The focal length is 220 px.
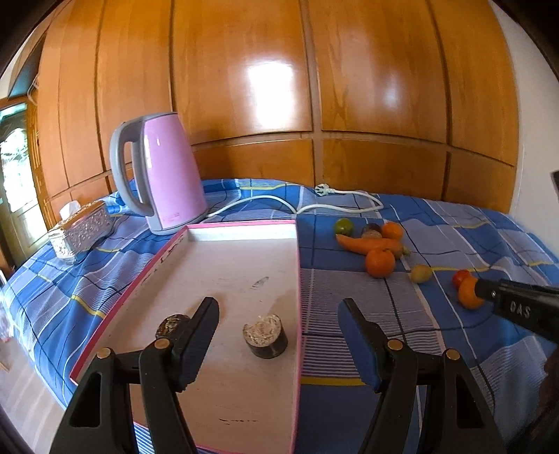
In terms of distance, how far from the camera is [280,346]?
157 mm

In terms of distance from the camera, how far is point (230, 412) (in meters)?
0.116

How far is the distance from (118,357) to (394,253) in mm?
310

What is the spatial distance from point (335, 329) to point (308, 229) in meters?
0.208

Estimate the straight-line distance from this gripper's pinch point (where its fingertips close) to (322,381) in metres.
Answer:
0.080

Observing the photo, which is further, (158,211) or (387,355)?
(158,211)

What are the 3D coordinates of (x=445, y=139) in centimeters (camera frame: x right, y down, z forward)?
(46.6, -28.8, 40.8)

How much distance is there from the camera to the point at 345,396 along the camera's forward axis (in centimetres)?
12.4

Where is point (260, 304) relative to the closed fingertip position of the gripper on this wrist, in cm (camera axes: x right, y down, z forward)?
(-1.7, 2.8, 8.7)

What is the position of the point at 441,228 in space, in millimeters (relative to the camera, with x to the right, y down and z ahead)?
(332, -29, 343)

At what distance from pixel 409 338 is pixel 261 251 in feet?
0.726

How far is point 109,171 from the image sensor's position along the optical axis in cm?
59.8

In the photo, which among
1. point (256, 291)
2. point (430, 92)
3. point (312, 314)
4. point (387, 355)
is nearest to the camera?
point (387, 355)

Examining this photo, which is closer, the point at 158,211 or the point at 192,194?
the point at 158,211

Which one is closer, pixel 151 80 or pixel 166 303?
pixel 166 303

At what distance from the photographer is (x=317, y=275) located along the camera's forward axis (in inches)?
10.32

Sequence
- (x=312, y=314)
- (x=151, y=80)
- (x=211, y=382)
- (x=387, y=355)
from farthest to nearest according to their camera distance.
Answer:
(x=151, y=80), (x=312, y=314), (x=211, y=382), (x=387, y=355)

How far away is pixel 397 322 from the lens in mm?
180

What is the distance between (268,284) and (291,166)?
37.9 cm

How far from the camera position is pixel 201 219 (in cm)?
43.0

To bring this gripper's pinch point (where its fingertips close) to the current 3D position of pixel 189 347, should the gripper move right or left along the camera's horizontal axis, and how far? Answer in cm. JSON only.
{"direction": "left", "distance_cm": 3.4}

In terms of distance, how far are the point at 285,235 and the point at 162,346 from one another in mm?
275

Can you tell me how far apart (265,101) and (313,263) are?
1.389ft

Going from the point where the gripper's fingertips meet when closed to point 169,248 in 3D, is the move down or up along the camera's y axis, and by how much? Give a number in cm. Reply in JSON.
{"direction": "up", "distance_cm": 2.8}

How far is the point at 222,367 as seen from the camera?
152 millimetres

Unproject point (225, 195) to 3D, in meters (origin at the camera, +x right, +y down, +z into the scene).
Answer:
(-0.140, -0.128, 0.556)

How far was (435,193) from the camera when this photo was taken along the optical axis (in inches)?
19.31
